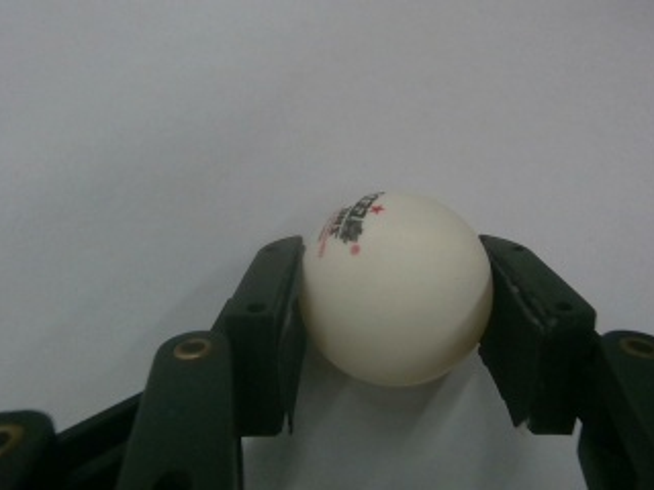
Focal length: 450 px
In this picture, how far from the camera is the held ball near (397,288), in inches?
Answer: 2.6
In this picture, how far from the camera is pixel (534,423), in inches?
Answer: 2.8
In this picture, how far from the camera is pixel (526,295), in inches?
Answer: 2.8
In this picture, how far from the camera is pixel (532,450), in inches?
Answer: 3.9
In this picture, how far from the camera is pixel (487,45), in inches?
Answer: 6.7
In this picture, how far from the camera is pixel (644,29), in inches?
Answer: 7.3
